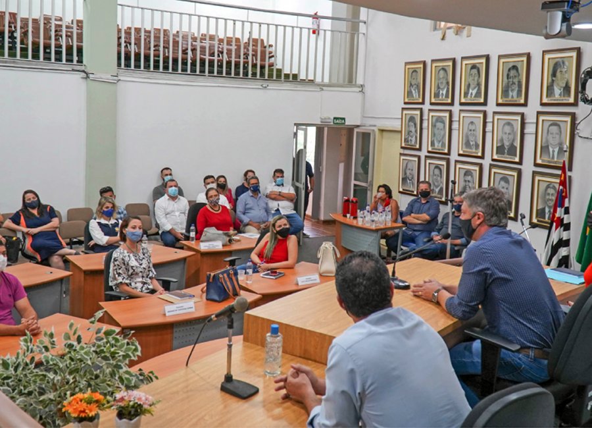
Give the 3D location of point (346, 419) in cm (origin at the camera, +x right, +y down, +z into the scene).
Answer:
(16, 66, 196)

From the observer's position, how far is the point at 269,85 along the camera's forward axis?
10.9 metres

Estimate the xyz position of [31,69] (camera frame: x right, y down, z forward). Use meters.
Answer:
(-3.81, -2.08, 8.75)

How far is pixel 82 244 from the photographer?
8.96m

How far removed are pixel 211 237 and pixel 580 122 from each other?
15.5ft

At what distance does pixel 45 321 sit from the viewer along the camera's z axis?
167 inches

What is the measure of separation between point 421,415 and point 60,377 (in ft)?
4.20

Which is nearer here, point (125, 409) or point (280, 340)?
point (125, 409)

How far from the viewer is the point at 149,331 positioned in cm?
430

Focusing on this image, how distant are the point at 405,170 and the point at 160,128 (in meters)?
4.26

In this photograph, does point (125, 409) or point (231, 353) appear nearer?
point (125, 409)

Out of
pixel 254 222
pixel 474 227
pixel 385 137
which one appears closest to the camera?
pixel 474 227

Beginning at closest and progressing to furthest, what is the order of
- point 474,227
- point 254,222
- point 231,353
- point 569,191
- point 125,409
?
point 125,409, point 231,353, point 474,227, point 569,191, point 254,222

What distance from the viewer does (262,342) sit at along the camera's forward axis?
304 centimetres

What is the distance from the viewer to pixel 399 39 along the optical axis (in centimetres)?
1065

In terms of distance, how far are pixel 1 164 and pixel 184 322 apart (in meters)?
5.73

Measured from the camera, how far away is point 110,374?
2279 millimetres

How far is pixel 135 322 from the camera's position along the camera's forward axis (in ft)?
13.8

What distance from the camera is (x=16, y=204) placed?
8891 millimetres

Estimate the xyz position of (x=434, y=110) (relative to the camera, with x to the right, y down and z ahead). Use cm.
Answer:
(225, -168, 985)

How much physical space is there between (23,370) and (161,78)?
27.1ft

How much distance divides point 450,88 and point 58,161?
242 inches

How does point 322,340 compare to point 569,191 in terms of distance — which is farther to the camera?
point 569,191
